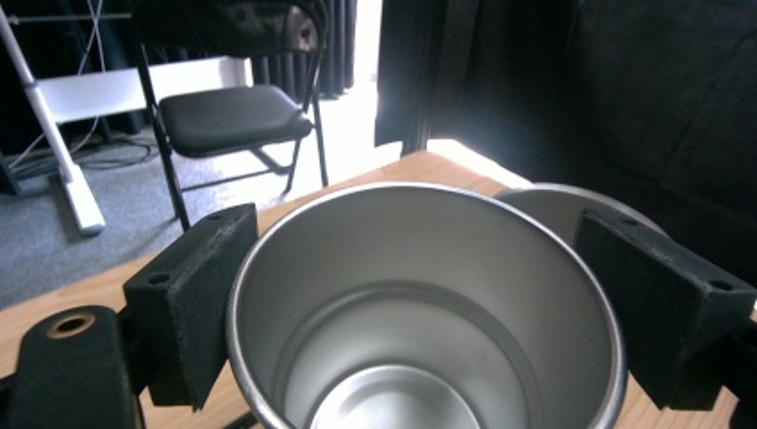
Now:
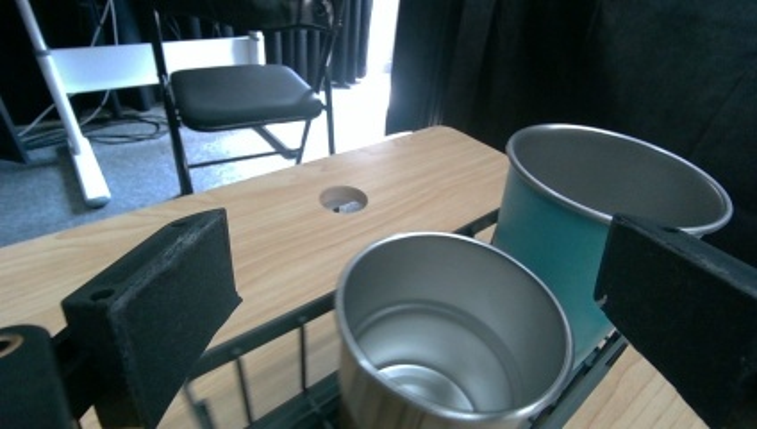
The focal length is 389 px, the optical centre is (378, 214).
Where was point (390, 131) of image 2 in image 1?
[379, 142]
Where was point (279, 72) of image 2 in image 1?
[267, 93]
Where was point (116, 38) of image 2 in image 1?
[103, 64]
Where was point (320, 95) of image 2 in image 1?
[309, 114]
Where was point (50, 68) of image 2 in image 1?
[39, 100]
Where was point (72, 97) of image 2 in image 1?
[61, 126]
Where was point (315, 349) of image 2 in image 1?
hidden
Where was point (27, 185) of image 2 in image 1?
[20, 216]
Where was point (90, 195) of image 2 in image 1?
[84, 224]
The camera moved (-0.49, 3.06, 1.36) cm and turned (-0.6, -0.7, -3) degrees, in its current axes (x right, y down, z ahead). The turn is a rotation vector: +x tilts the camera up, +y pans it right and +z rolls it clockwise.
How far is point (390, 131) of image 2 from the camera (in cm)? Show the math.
Match in image 1: (379, 142)
Lens distortion: small
Without the rotation = (379, 142) rotated by (0.6, 0.7, 3) degrees = (388, 138)
Shift in y = 138 - 131 = 7 px, too small to triangulate
Estimated depth ≈ 160.1 cm
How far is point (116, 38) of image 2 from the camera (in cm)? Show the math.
Match in image 1: (103, 64)
Lens distortion: small
Without the rotation = (103, 64) rotated by (0.6, 0.7, 3) degrees = (117, 47)
Shift in y = 47 - 38 = 9 px, too small to triangulate
Estimated depth ≈ 157.5 cm
